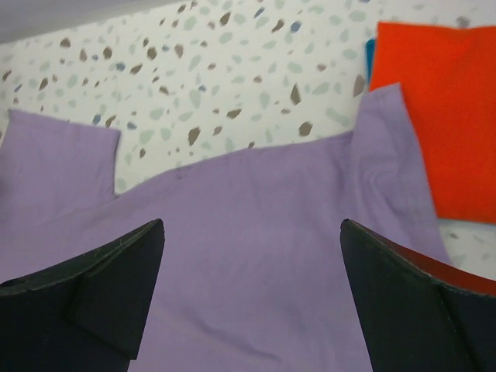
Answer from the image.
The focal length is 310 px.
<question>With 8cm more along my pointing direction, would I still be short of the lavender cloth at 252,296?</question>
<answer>no</answer>
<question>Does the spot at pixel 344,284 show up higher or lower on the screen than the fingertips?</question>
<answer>lower</answer>
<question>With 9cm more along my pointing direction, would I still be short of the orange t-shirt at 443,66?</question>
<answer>yes</answer>
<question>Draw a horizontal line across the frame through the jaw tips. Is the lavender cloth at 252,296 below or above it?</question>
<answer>below</answer>
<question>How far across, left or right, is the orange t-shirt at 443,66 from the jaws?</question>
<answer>18.2cm to the right</answer>
